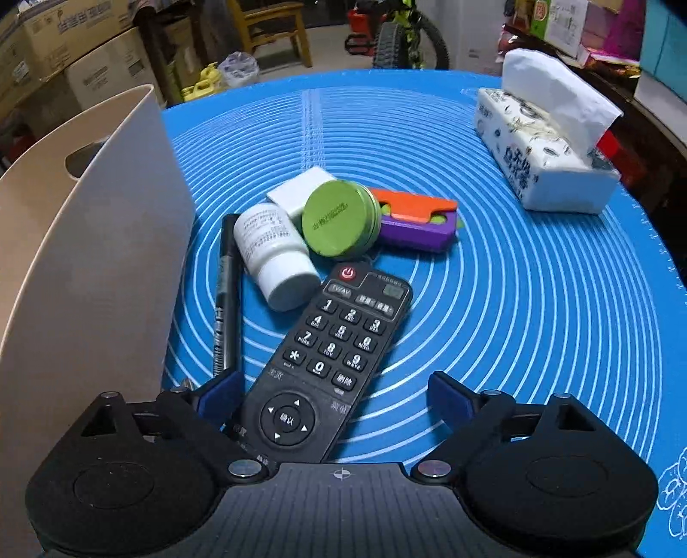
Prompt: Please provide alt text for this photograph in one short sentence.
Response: A robotic gripper faces a group of small household items on a round blue table.

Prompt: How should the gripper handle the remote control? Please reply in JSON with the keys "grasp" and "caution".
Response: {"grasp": "Close the fingers gently on the two long sides of the remote control.", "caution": "Avoid pressing the buttons and knocking the neighbouring items."}

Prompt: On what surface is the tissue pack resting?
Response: On the blue patterned tabletop

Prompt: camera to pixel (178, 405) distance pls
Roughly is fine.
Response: Roughly 8cm.

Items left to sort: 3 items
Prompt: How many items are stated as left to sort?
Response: 3 items

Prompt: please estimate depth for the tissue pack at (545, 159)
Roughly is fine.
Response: Around 18cm.

